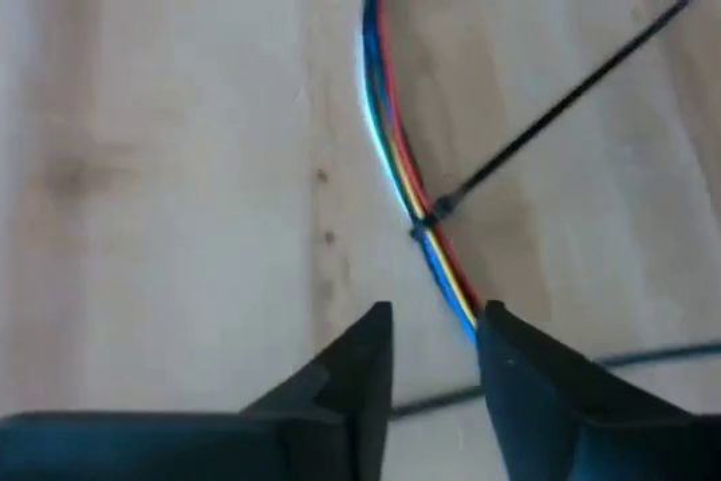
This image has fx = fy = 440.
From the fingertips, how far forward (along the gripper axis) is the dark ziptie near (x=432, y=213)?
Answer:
0.069m.
